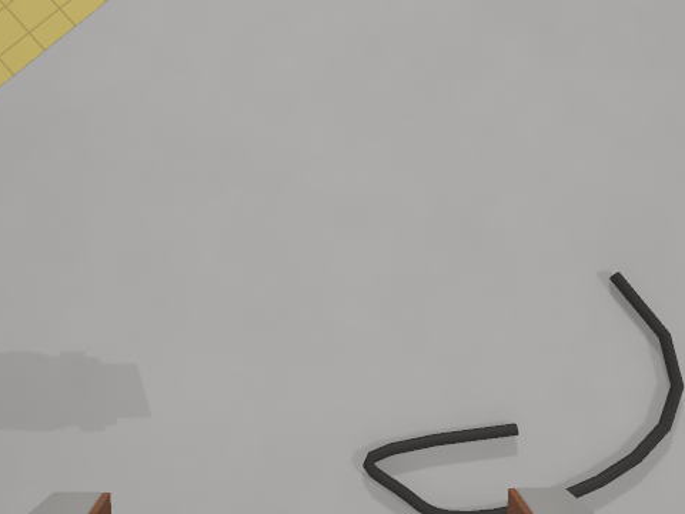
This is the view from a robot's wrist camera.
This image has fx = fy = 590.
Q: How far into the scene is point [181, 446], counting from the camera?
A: 19.0 cm, roughly.
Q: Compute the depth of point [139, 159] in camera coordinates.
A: 20.5 cm from the camera.
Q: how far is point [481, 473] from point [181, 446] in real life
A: Around 9.7 cm.
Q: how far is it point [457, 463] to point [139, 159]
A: Roughly 14.8 cm in a straight line.
